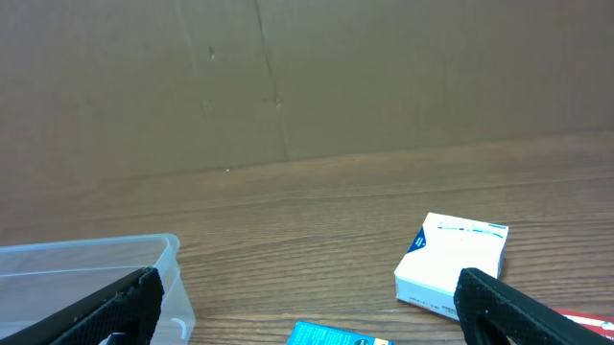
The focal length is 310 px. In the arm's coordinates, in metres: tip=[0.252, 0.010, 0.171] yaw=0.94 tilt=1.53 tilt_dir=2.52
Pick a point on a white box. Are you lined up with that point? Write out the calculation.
White box: at (452, 266)
Going straight down, the gripper lands: below the image
Error right in the image ≈ 0.112 m
Error up in the image ≈ 0.143 m
Image right, in the arm's axes = (cos(yaw), sin(yaw)) = (cos(0.94), sin(0.94)) = (0.590, 0.808)
Image up, in the arm's axes = (-sin(yaw), cos(yaw)) = (-0.808, 0.590)
Move = error right × image right + error up × image up = 0.112 × (0.590, 0.808) + 0.143 × (-0.808, 0.590) = (-0.049, 0.175) m
New position = tip + move = (0.252, 0.010) + (-0.049, 0.175) = (0.203, 0.185) m
Distance to move = √((-0.049)² + 0.175²) = 0.182 m
Lined up (within 0.02 m)? 0.182 ≥ 0.02, so no
